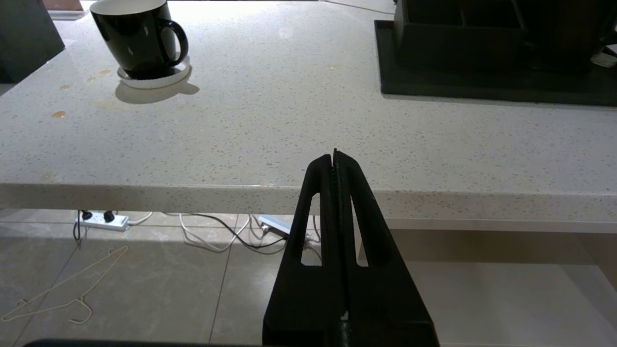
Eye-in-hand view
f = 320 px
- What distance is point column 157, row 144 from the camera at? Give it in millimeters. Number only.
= 336
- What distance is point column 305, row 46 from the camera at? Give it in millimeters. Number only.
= 519
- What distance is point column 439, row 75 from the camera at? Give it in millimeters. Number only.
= 412
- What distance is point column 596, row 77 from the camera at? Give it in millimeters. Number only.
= 403
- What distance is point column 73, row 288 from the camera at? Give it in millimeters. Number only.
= 1112
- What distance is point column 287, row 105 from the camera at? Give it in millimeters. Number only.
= 388
